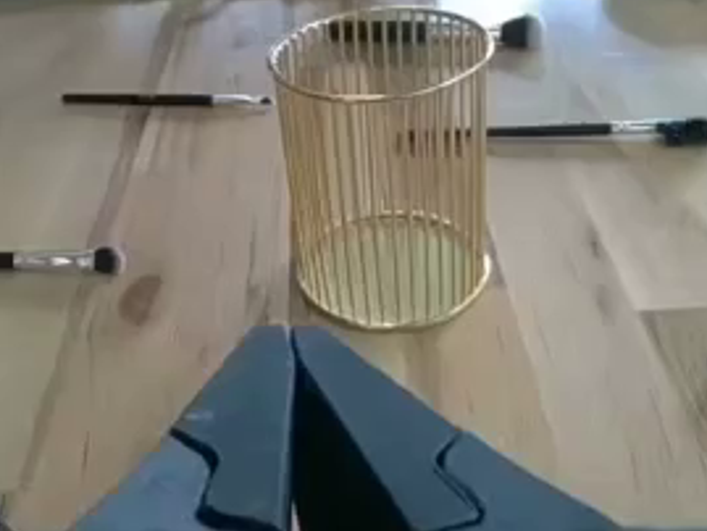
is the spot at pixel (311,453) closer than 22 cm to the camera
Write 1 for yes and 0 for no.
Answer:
1
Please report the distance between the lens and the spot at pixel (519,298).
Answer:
Roughly 35.4 cm from the viewpoint.
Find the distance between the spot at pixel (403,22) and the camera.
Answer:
Estimated at 32.3 cm.
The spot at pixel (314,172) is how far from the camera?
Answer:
I'd say 31.1 cm.
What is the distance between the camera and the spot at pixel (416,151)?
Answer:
The camera is 29.9 cm from the spot at pixel (416,151).
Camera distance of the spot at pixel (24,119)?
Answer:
About 51.0 cm from the camera.
